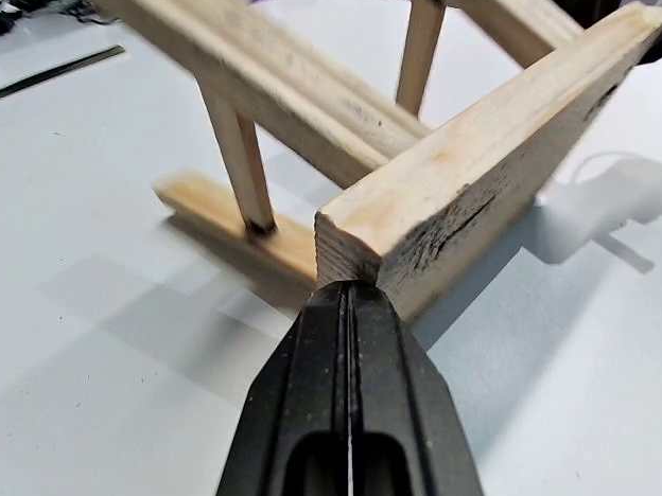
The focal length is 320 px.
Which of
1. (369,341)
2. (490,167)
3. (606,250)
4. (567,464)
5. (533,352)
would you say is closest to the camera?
(369,341)

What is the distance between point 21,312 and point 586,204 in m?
0.44

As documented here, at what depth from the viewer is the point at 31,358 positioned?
201 mm

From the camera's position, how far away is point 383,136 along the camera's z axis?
0.422 ft

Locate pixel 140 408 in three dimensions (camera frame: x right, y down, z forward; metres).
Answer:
(-0.105, 0.089, 0.175)

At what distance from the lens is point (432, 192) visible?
9.3 cm

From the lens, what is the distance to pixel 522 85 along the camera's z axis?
126mm

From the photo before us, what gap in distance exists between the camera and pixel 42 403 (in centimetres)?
18.1

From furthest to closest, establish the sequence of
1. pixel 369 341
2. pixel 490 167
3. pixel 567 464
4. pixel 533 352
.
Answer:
pixel 533 352
pixel 567 464
pixel 490 167
pixel 369 341

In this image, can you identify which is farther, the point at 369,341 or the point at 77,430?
the point at 77,430

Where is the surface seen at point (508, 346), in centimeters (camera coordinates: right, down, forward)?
(10.5, 5.8, 18.5)

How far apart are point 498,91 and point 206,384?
0.659 feet

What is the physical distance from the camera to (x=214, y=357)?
19.4cm

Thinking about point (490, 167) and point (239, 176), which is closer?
point (490, 167)

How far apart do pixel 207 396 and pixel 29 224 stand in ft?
0.82

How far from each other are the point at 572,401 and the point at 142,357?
0.24 m

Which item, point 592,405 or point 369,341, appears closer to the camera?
point 369,341

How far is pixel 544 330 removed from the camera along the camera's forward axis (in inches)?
7.52

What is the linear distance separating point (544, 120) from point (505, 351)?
129mm

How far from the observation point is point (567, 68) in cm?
13.7

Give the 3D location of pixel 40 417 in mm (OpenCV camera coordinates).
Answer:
(-161, 94, 176)

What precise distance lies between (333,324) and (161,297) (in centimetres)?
19.7

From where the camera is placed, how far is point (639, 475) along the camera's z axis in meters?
0.14
